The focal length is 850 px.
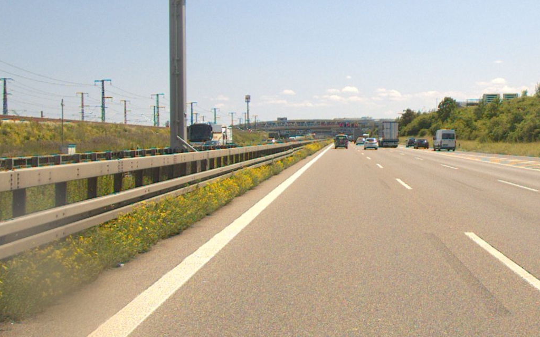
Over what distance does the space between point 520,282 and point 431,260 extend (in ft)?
5.56

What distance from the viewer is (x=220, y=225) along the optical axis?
14.5m

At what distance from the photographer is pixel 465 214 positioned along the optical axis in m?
16.2

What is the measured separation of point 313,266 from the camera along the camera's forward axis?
32.4 ft

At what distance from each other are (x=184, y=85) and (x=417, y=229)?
41.2 ft

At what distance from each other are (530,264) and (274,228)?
16.9 ft

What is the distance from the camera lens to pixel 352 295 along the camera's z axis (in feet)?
26.5

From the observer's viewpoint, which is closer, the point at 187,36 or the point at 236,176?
the point at 236,176

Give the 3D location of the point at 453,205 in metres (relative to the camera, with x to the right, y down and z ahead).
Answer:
(4.00, 0.77, 18.37)

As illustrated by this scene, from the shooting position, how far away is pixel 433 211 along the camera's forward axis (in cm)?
1681

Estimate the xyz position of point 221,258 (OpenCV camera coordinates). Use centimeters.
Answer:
(-57, 104, 1046)

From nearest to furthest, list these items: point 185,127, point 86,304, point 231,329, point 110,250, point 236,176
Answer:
point 231,329 < point 86,304 < point 110,250 < point 236,176 < point 185,127

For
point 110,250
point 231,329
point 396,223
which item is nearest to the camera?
point 231,329

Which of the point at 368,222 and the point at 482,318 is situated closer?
the point at 482,318

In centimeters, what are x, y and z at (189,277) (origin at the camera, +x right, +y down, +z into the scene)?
(-85, 111, 924)

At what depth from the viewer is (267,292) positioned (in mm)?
8266

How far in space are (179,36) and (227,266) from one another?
15.8 metres

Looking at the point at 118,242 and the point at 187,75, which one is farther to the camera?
the point at 187,75

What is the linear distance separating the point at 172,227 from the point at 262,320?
5974 millimetres

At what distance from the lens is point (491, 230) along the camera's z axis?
13.5m

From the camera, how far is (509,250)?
11.1 m

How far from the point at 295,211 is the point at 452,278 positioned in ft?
26.3

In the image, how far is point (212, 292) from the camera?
27.6ft
